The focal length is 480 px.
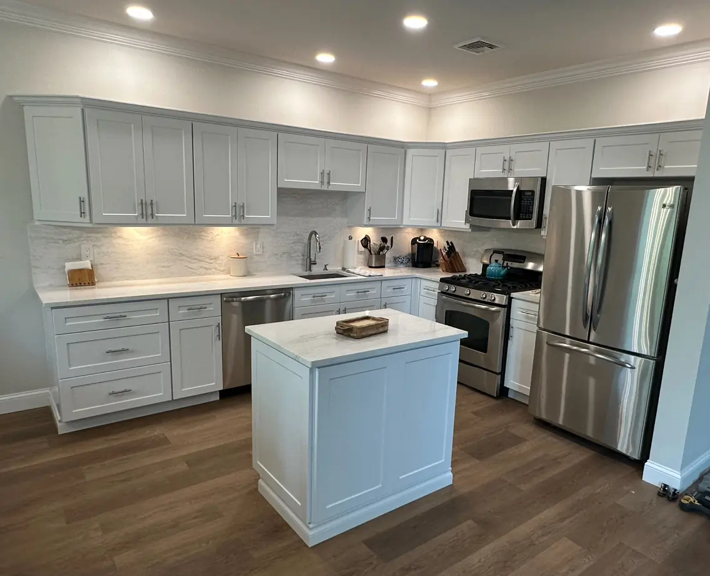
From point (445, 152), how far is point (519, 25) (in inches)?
68.4

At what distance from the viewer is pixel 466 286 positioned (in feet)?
14.1

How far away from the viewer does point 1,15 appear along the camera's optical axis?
10.5 feet

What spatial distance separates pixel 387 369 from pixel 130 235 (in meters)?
2.60

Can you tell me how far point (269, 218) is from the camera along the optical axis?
13.8ft

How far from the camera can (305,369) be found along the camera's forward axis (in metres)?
2.15

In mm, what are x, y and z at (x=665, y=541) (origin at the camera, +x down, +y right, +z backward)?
(1278, 1566, -2393)

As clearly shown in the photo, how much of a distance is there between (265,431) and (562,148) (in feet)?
10.6

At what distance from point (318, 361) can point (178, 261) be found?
248cm

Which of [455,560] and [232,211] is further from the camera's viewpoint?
[232,211]

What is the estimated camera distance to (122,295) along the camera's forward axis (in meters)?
3.35

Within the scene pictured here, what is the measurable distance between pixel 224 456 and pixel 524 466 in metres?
1.95

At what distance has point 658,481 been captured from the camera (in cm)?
286

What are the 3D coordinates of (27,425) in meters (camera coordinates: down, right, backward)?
(0.99, -2.35, -3.41)

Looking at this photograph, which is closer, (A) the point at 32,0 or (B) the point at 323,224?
(A) the point at 32,0

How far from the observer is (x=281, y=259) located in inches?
183

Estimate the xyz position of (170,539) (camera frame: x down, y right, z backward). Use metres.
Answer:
(1.22, -0.89, -2.30)

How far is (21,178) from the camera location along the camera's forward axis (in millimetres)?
3412

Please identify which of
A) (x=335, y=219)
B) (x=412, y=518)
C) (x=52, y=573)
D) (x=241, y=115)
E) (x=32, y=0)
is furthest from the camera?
(x=335, y=219)

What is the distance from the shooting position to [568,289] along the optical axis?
3338 mm

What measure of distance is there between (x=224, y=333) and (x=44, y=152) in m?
1.80

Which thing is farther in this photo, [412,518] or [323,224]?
[323,224]

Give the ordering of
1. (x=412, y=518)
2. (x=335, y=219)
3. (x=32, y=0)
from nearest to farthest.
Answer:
(x=412, y=518)
(x=32, y=0)
(x=335, y=219)
